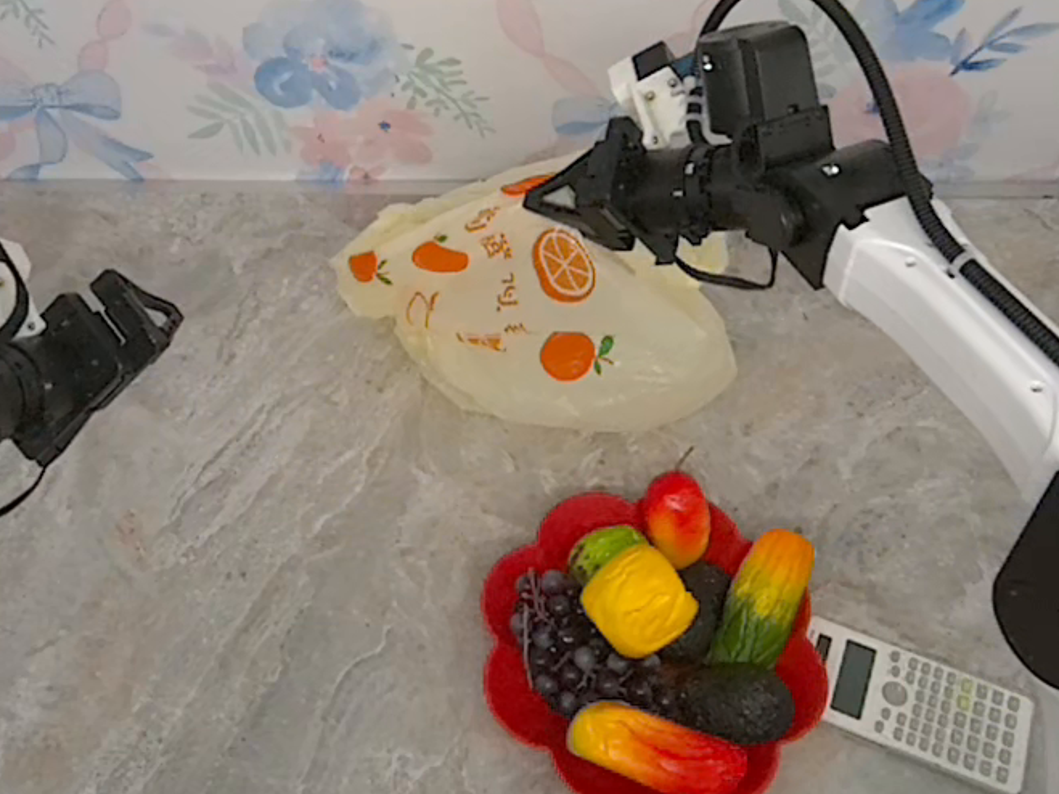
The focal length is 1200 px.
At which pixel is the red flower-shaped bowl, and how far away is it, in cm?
(511, 699), 86.6 cm
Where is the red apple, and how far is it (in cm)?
(678, 511), 91.7 cm
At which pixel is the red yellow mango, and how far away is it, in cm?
(638, 744), 81.0 cm
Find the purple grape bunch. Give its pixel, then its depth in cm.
(564, 653), 88.3 cm
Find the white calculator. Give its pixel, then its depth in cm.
(974, 728), 87.6 cm
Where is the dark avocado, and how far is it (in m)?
(744, 701), 0.829 m
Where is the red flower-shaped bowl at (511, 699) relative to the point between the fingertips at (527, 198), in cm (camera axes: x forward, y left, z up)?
-1.4, 1.2, -36.3
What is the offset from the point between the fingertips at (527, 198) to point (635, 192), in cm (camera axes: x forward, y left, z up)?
-8.3, -6.7, -0.4
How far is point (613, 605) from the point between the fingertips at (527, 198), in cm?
29.6
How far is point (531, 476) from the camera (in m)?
1.034
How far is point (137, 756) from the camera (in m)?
0.873
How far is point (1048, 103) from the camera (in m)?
1.217
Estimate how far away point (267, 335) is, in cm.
112.8
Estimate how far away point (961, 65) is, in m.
1.180
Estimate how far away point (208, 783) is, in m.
0.862
